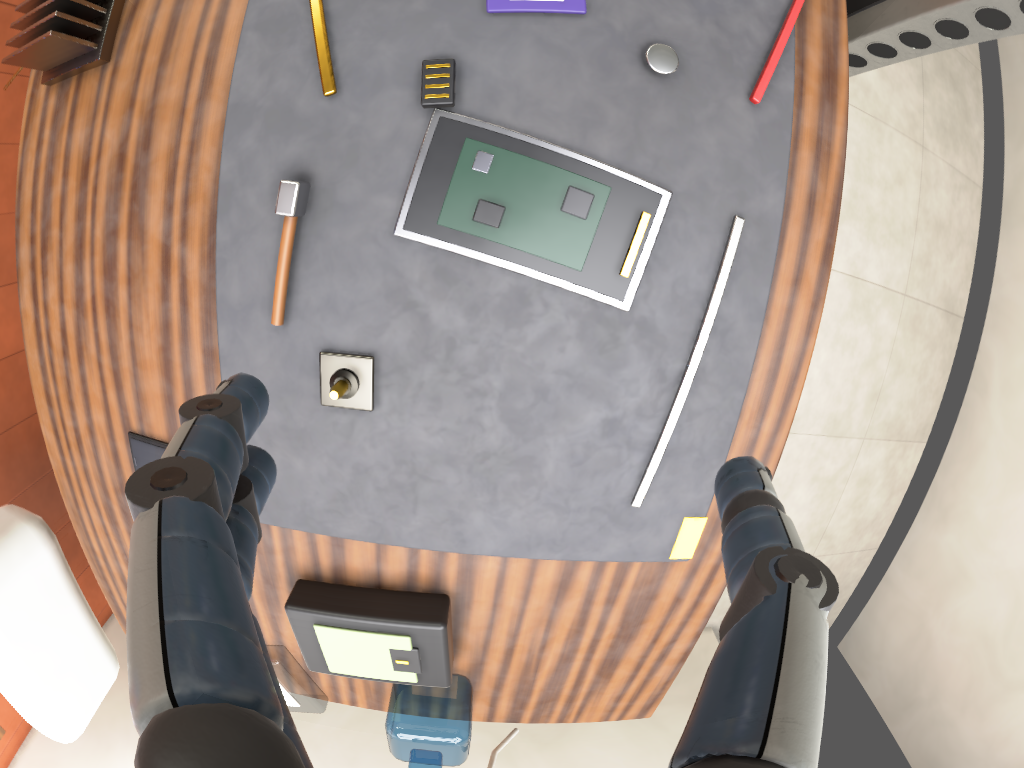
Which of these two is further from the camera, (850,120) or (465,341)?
(850,120)

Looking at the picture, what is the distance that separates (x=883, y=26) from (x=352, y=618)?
1307 mm

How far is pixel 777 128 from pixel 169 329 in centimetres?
84.2

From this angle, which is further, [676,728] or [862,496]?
[862,496]

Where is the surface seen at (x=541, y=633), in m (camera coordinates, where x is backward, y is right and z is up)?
(-0.704, 0.051, -0.428)

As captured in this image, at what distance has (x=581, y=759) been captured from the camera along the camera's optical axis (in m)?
1.15

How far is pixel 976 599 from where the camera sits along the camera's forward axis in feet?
3.69

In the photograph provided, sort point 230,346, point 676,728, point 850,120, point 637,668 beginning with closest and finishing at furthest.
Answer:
1. point 230,346
2. point 637,668
3. point 850,120
4. point 676,728

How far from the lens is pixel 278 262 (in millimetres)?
463

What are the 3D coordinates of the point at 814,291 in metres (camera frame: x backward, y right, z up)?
(-0.518, 0.410, 0.125)

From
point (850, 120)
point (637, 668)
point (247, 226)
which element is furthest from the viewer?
point (850, 120)

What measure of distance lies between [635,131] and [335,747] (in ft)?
5.71

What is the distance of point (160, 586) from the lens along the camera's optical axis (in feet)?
0.13

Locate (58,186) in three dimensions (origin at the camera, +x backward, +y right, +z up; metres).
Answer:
(-0.420, -0.722, 0.314)

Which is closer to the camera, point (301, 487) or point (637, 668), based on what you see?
point (301, 487)

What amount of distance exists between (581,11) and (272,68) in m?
0.36

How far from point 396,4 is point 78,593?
4.356 ft

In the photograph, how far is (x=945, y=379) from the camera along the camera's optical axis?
1.39m

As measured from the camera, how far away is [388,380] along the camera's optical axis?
532mm

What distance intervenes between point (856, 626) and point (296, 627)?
9.395 feet

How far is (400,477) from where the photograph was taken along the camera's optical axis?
0.58 metres

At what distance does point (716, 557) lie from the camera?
66.1cm

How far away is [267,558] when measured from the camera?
64.1 centimetres
